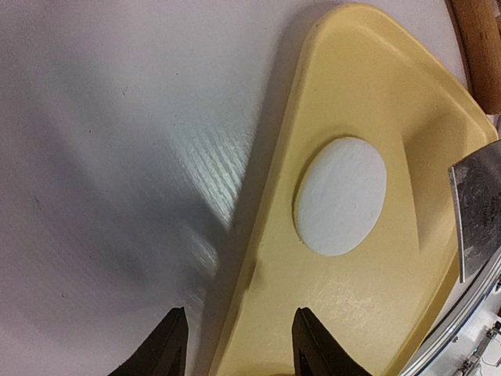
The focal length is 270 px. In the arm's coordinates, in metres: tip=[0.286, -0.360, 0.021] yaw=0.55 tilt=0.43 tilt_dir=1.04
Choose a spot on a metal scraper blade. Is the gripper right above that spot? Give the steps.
Metal scraper blade: at (475, 175)
Going straight down, the gripper lands at: (230, 295)
Offset right in the image: about 0.117 m
Offset up in the image: about 0.051 m
Image right, in the arm's axes = (cos(yaw), sin(yaw)) = (cos(0.55), sin(0.55)) = (0.853, 0.523)
Image up, in the arm's axes = (-sin(yaw), cos(yaw)) = (-0.523, 0.853)
Move = offset right * image right + offset up * image up = 0.117 * (0.853, 0.523) + 0.051 * (-0.523, 0.853) = (0.073, 0.105) m
Goal = tip + move = (0.286, -0.360) + (0.073, 0.105) = (0.359, -0.255) m
Length of the move = sqrt(0.073^2 + 0.105^2) = 0.128 m
Lined up (within 0.02 m)? 0.128 >= 0.02, so no
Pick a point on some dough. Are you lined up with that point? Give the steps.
Dough: at (340, 199)
Going straight down, the gripper lands at: (230, 295)
Offset right in the image: about 0.050 m
Offset up in the image: about 0.039 m
Image right, in the arm's axes = (cos(yaw), sin(yaw)) = (cos(0.55), sin(0.55)) = (0.853, 0.523)
Image up, in the arm's axes = (-sin(yaw), cos(yaw)) = (-0.523, 0.853)
Move = offset right * image right + offset up * image up = 0.050 * (0.853, 0.523) + 0.039 * (-0.523, 0.853) = (0.022, 0.059) m
Goal = tip + move = (0.286, -0.360) + (0.022, 0.059) = (0.308, -0.301) m
Length of the move = sqrt(0.022^2 + 0.059^2) = 0.063 m
Lined up (within 0.02 m)? 0.063 >= 0.02, so no
